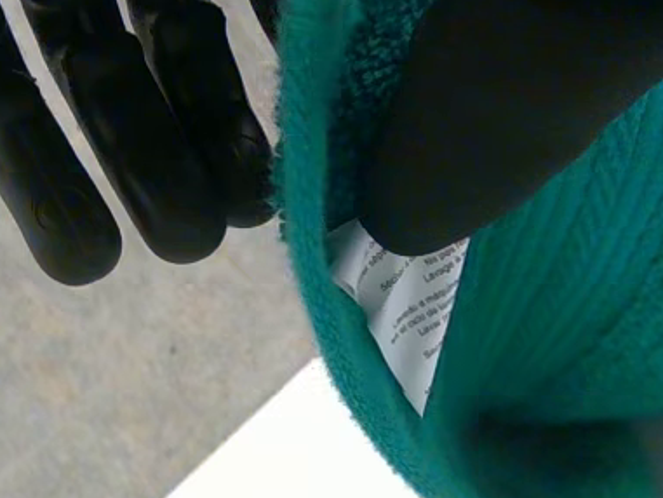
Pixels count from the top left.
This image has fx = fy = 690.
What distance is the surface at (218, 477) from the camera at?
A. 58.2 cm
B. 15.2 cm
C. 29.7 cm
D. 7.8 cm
A. 58.2 cm
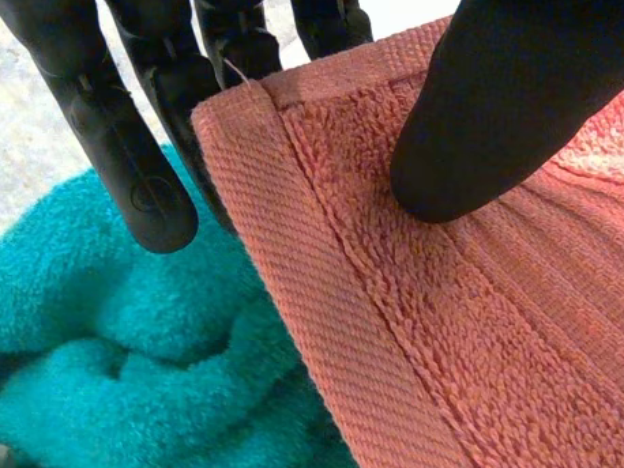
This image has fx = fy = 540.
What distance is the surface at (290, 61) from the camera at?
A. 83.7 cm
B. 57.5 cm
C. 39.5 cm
B. 57.5 cm
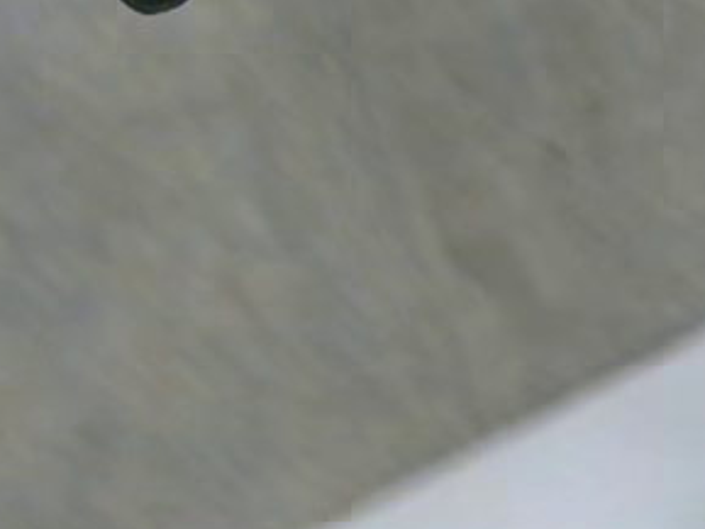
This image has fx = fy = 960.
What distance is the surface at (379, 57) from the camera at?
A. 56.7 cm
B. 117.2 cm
A. 56.7 cm
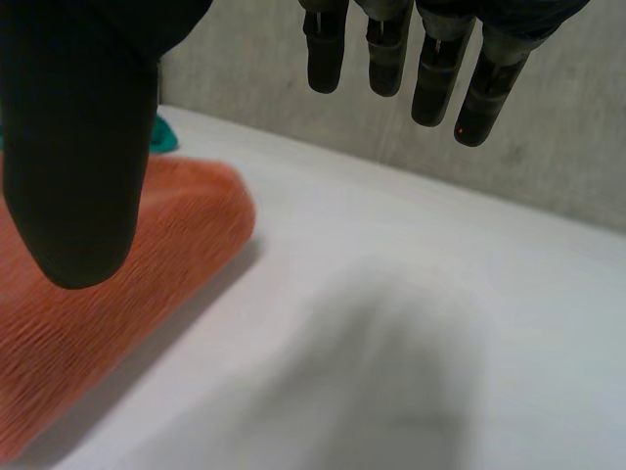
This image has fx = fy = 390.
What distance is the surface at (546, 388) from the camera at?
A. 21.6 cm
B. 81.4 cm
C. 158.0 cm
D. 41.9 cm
A. 21.6 cm
